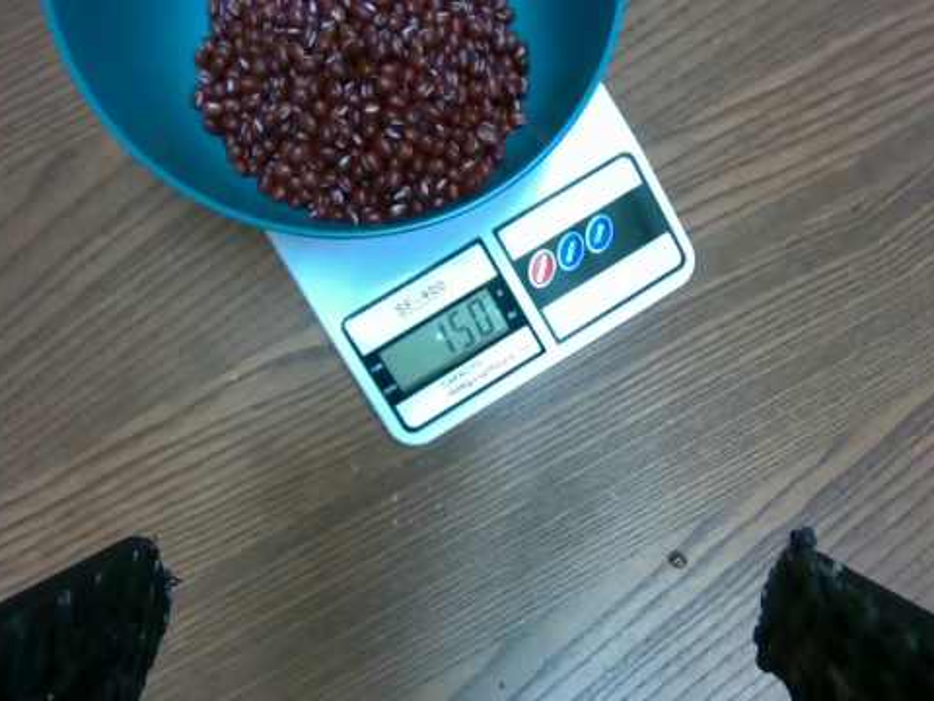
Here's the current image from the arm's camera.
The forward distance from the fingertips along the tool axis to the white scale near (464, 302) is 17.6 centimetres.
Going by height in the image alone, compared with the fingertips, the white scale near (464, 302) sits higher.
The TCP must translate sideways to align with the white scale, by 0.5 centimetres to the left.
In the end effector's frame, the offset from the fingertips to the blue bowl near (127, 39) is 11.4 centimetres to the left, 7.4 centimetres up and 15.8 centimetres forward.
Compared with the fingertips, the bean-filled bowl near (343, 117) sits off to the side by 4.6 centimetres to the left.
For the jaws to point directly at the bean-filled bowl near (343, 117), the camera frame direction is up.
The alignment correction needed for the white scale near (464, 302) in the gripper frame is 0.5 centimetres to the left and 2.6 centimetres down.
